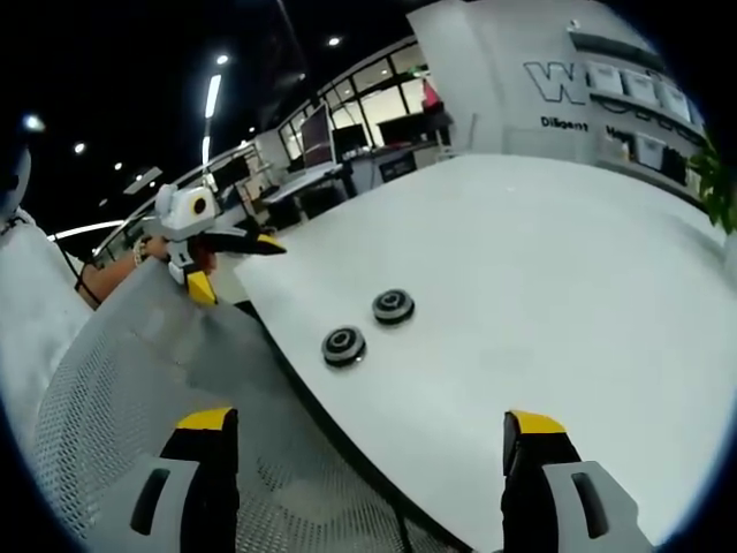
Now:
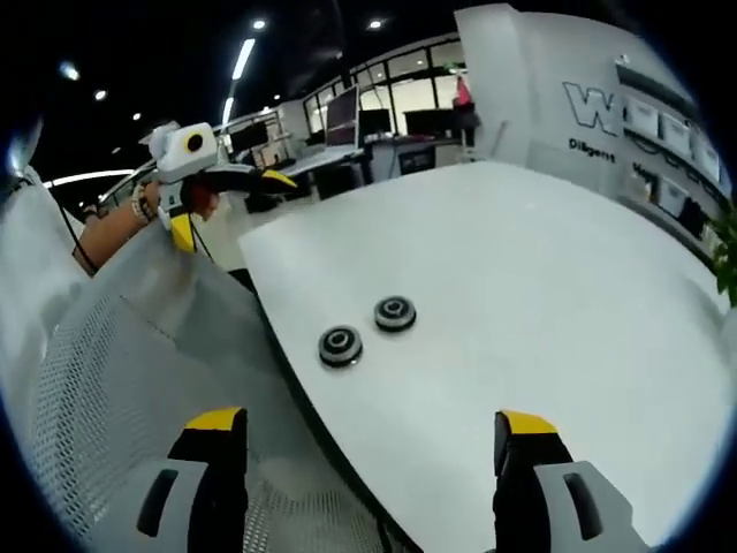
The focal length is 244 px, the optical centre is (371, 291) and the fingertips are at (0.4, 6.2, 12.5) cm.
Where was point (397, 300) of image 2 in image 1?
[393, 292]
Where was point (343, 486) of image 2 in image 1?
[366, 490]
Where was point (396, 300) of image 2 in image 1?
[392, 292]
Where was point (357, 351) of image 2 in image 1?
[360, 348]
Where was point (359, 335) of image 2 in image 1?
[361, 332]
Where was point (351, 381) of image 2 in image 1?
[357, 379]
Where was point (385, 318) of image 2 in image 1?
[383, 311]
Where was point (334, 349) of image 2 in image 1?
[337, 349]
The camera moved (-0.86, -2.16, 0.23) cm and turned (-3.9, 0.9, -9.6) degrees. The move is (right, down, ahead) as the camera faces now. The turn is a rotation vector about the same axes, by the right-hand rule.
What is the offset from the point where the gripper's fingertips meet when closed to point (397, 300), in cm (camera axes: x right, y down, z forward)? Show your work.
Match in image 1: (393, 292)
Lens distortion: small
Without the rotation = (393, 292) rotated by (3.9, -0.9, 9.6) degrees = (390, 279)
Shift in y = 279 - 300 = -21 px
Pixels from centre = 279 - 291 = -12 px
Depth = (focal length × move down - pixels from centre × move ahead) / shift = (244 × (-2.16) - (-12) × 0.23) / (-21) = (-527.04 - (-2.76)) / (-21) = -524.28 / (-21) = 25.0 cm
Right of the camera = (x - centre x) × depth / focal length = (397 - 371) × 25.0 / 244 = 2.7 cm
Down from the camera = (y - centre y) × depth / focal length = (300 - 291) × 25.0 / 244 = 0.9 cm
Offset = (right, down, depth) - fingertips = (2.7, 0.9, 25.0) - (0.4, 6.2, 12.5) = (2.3, -5.3, 12.5) cm
Is that point where the fingertips would close? no
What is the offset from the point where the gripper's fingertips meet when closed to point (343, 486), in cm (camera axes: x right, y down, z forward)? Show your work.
Match in image 1: (366, 490)
Lens distortion: too large to triangulate
Depth ≈ 14.0 cm
Right of the camera ≈ -2.1 cm
Down from the camera ≈ 14.8 cm
Offset = (right, down, depth) - fingertips = (-2.1, 14.8, 14.0) - (0.4, 6.2, 12.5) = (-2.5, 8.6, 1.5) cm
Is that point where the fingertips would close? no
